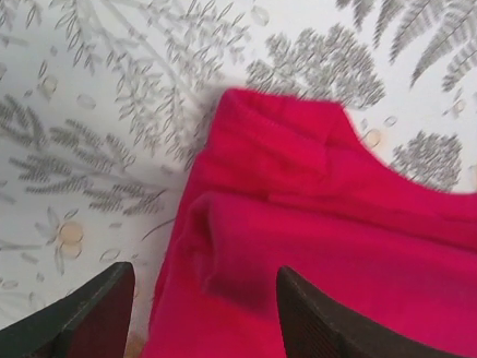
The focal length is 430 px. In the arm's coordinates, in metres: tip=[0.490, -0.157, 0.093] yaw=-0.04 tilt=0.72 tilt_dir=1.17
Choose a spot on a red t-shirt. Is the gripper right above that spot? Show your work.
Red t-shirt: pixel (457, 271)
Where the gripper would land: (184, 256)
Gap right in the picture ≈ 0.142 m
Gap up in the picture ≈ -0.019 m
Picture right, in the arm's axes = (cos(yaw), sin(yaw)) = (cos(-0.04), sin(-0.04)) = (0.999, -0.040)
Picture up, in the arm's axes = (-sin(yaw), cos(yaw)) = (0.040, 0.999)
Move = gap right · picture right + gap up · picture up = 0.142 · (0.999, -0.040) + (-0.019) · (0.040, 0.999) = (0.141, -0.025) m
New position = tip + move = (0.490, -0.157) + (0.141, -0.025) = (0.631, -0.182) m
Length of the move = √(0.141² + (-0.025)²) = 0.143 m
Lined up (within 0.02 m)? 0.143 ≥ 0.02, so no
